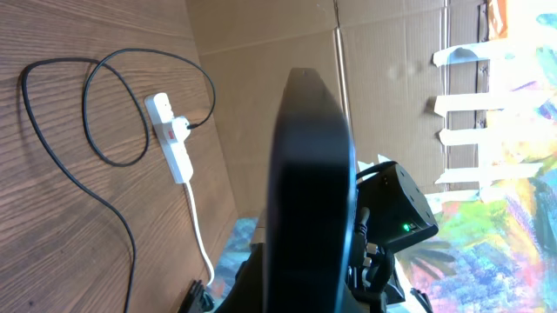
- What's the distance to point x=429, y=292 from the camera position? Give it in millimeters.
= 1135
- How far from the camera would you say point x=116, y=129 is? Give it in millimeters.
= 487
- Is point x=419, y=155 at a shallower depth than point x=54, y=189? Reply YES or NO.
= NO
- Point x=98, y=146 is it farther from camera than point x=401, y=43? Reply YES or NO.
= NO
- What is the distance between the camera and point x=452, y=136? Give it in millimeters.
= 919
